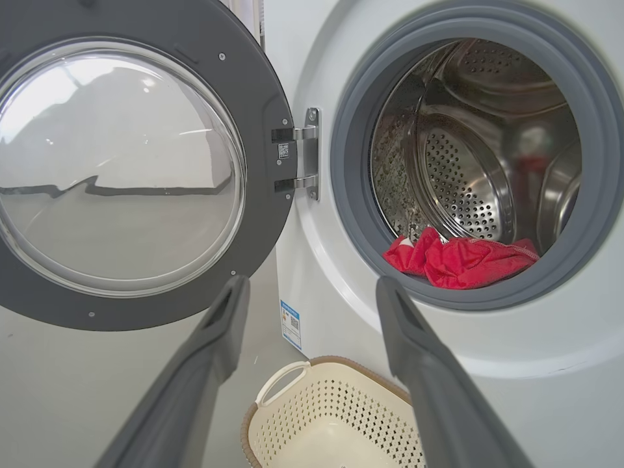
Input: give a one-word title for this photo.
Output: laundry
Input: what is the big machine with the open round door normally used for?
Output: it's used for washing clothes and other fabric items.
Input: So how far away from us is the grey gasket seen at x=352, y=182 in this picture (centimetres)? Leave out the unit.
Output: 51.1
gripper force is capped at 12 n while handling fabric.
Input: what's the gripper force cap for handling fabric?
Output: 12 n
Input: Assess if the spot at pixel x=593, y=353 is at a larger distance from the camera than the spot at pixel x=41, y=297. (Y/N)
Output: N.
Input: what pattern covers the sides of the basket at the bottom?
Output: rows of small holes
Input: Depth estimate for the washing machine door seen at x=108, y=162, please. Measure in centimetres. Leave out the unit.
Output: 37.0
Input: Distance of the drum seen at x=465, y=188 from the lens (centimetres)? Leave out the unit.
Output: 73.4
